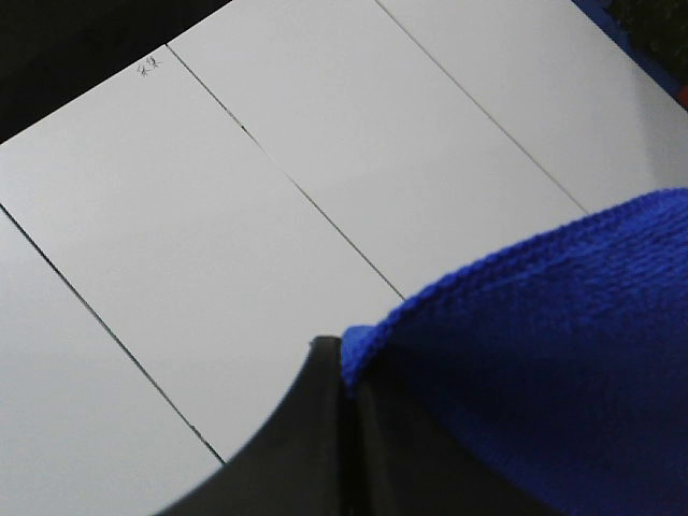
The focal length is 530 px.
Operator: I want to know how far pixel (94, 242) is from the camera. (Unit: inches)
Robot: 35.5 inches.
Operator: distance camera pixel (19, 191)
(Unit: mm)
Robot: 894 millimeters.
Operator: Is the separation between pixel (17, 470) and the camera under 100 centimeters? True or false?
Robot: True.
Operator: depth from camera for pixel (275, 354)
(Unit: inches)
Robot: 35.6 inches.
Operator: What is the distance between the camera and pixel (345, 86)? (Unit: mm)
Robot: 1072 millimeters.
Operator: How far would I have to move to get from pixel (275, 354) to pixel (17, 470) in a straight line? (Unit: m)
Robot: 0.411 meters.
